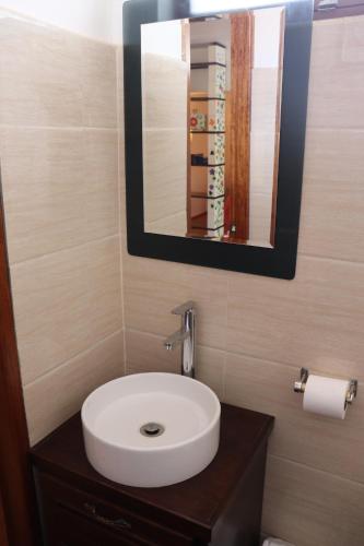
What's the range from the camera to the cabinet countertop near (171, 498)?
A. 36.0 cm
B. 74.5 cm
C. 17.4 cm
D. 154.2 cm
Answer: D
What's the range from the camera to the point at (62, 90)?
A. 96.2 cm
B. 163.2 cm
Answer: B
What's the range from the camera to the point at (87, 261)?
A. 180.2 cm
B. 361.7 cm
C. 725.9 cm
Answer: A
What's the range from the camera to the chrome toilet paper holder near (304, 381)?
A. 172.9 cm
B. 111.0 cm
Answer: A
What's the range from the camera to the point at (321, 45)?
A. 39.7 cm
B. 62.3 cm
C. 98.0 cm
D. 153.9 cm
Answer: D
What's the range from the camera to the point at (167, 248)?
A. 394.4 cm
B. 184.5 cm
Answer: B
